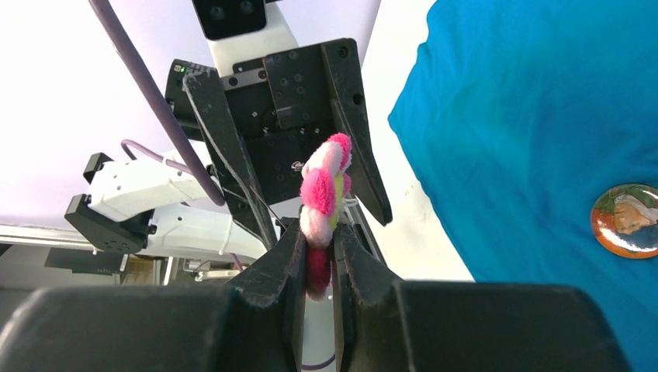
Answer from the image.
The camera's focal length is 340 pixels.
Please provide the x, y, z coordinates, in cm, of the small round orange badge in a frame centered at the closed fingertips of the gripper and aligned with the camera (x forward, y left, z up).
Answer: (4.8, -18.0, 0.2)
